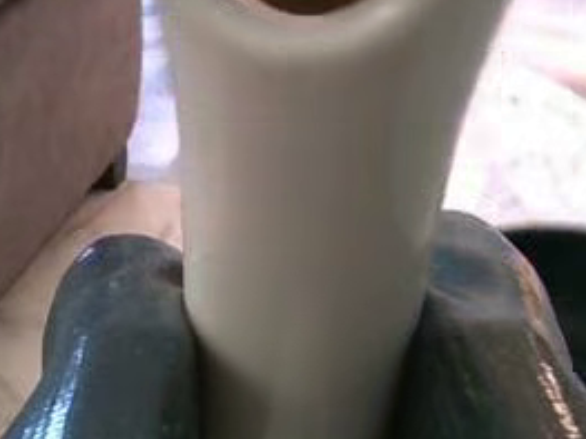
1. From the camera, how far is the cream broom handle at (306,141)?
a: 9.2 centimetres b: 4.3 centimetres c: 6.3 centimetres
c
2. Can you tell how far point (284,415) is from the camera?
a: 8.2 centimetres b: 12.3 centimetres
a
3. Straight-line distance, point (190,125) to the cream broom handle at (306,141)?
1.0 centimetres
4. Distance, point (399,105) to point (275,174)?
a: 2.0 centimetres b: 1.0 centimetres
b
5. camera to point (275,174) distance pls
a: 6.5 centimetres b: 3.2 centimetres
a
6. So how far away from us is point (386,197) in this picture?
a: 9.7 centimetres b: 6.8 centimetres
b
